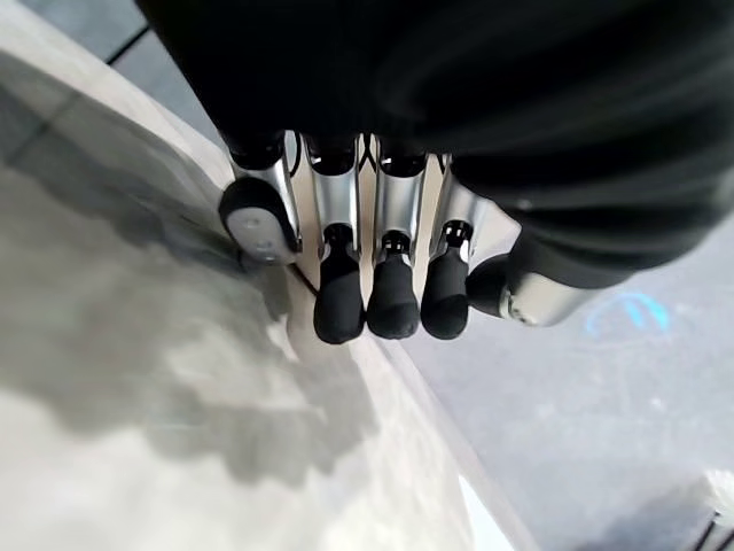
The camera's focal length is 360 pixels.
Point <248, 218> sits 9.7 centimetres from the camera.
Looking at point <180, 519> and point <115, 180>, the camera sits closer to point <180, 519>.
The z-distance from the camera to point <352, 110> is 6.8 centimetres.
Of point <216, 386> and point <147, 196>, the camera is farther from point <147, 196>.
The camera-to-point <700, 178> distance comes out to 4.9 centimetres.
